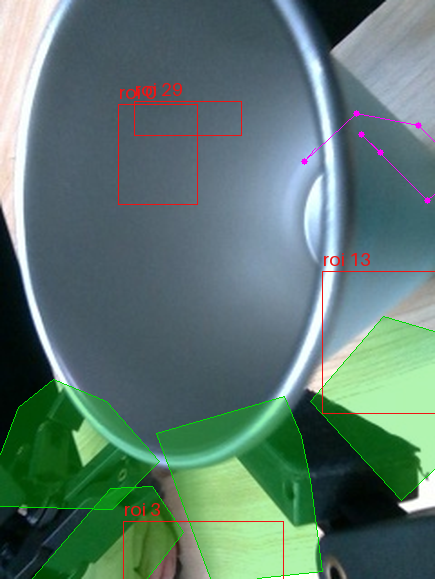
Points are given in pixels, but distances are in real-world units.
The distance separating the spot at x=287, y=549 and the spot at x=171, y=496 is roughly 0.085 metres.
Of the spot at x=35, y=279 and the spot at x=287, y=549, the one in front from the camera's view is the spot at x=35, y=279.
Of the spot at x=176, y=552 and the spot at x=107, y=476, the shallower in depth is the spot at x=107, y=476.
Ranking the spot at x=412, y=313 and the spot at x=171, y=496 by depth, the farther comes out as the spot at x=171, y=496.
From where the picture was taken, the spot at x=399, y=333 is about 0.142 metres away.
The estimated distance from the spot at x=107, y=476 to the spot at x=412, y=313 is 0.155 metres.
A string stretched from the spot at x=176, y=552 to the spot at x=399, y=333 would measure 0.197 metres.
